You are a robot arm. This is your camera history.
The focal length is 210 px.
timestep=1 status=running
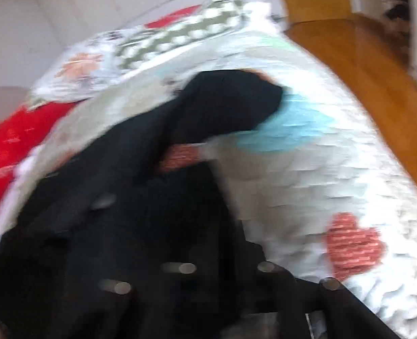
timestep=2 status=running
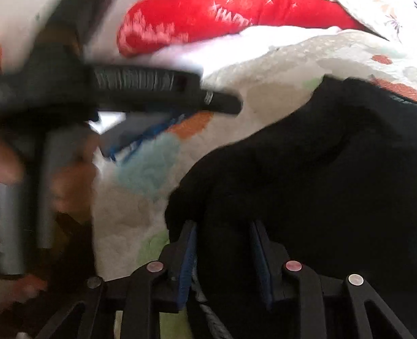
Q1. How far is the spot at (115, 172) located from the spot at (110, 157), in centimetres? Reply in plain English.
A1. Looks like 3.6 centimetres.

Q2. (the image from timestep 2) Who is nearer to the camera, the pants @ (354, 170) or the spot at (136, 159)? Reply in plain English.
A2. Going with the pants @ (354, 170).

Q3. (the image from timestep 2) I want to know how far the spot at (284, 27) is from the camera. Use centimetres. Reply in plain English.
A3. 46.9 centimetres.

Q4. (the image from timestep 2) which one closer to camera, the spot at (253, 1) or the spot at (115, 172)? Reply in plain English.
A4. It's the spot at (115, 172).

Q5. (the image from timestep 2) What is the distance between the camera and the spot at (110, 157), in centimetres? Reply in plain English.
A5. Depth: 24.3 centimetres.

